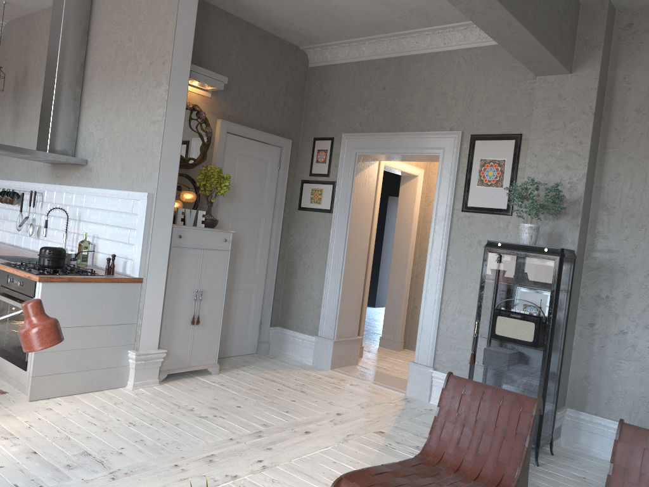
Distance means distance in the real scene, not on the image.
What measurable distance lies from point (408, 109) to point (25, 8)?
13.5ft

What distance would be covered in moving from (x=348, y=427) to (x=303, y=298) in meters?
2.11

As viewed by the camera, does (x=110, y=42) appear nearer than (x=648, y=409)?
No

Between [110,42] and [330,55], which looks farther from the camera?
[330,55]

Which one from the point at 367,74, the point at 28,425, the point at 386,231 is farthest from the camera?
the point at 386,231

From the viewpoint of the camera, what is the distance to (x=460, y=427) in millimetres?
2857

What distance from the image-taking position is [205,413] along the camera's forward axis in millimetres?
3996

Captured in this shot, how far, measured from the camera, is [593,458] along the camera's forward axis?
13.2ft

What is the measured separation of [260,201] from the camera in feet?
18.9

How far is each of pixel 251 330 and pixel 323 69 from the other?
2.87m

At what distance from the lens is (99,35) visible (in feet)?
16.4

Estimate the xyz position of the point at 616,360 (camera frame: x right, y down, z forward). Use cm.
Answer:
(194, 85, 406)

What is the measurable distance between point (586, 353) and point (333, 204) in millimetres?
2791

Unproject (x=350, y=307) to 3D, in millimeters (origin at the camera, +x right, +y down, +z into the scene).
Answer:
(15, 666, 5814)

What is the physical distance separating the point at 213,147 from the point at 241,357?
213 cm

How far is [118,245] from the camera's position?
452cm

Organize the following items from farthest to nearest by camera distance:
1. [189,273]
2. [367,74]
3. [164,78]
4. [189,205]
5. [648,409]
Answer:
1. [367,74]
2. [189,205]
3. [189,273]
4. [164,78]
5. [648,409]

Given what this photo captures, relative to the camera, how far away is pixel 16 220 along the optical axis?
18.9 ft

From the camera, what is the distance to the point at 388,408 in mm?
4634

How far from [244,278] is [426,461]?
131 inches

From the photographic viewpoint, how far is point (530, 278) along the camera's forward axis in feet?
12.7

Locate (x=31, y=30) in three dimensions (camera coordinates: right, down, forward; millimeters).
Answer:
(-3344, -2247, 5914)

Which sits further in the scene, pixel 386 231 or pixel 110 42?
pixel 386 231
